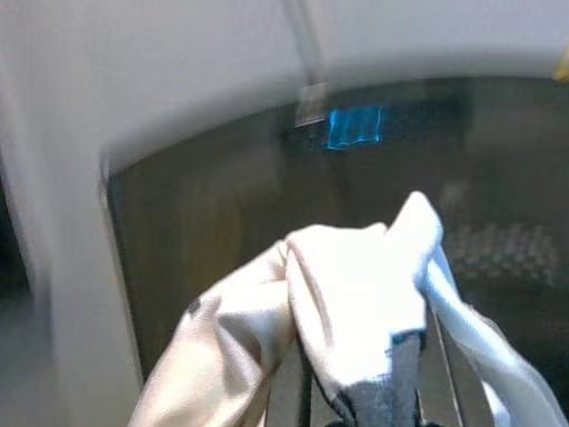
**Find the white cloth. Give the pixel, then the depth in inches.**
(360, 309), 3.1 inches

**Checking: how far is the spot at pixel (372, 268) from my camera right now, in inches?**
3.5

